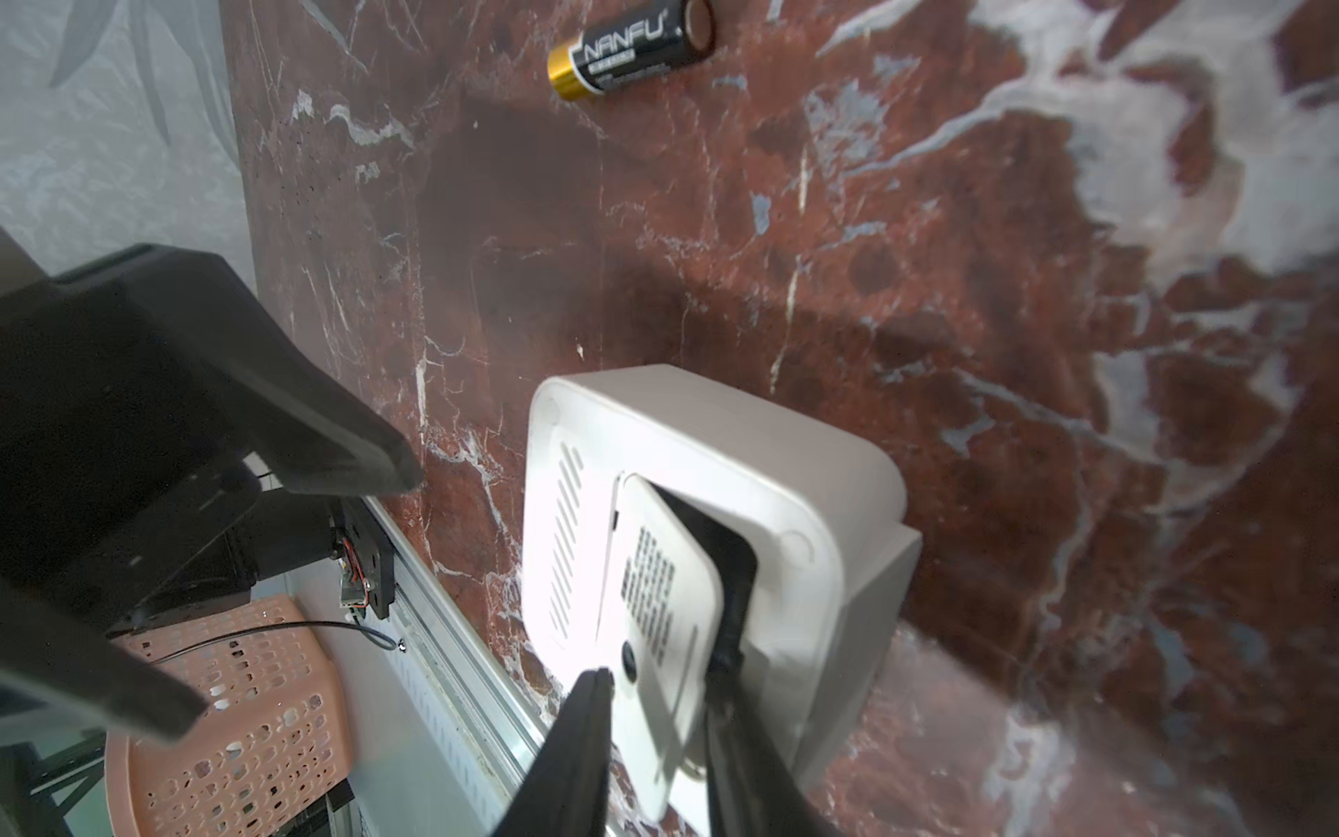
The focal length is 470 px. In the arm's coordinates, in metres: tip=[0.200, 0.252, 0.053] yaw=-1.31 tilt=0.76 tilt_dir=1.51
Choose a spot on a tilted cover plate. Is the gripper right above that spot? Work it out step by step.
Tilted cover plate: pixel (655, 602)
Spot straight below the gripper: (658, 688)
Error right in the picture ≈ -0.003 m
Error up in the picture ≈ 0.015 m
Picture right, in the arm's axes = (cos(yaw), sin(yaw)) = (cos(-1.31), sin(-1.31)) = (0.258, -0.966)
Picture up, in the arm's axes = (-sin(yaw), cos(yaw)) = (0.966, 0.258)
Move = error right · picture right + error up · picture up = -0.003 · (0.258, -0.966) + 0.015 · (0.966, 0.258) = (0.014, 0.007) m
Target = tip + move = (0.200, 0.252) + (0.014, 0.007) = (0.214, 0.259) m
Length of the move = √(0.014² + 0.007²) = 0.016 m
Lined up (within 0.02 m)? 0.016 < 0.02, so yes
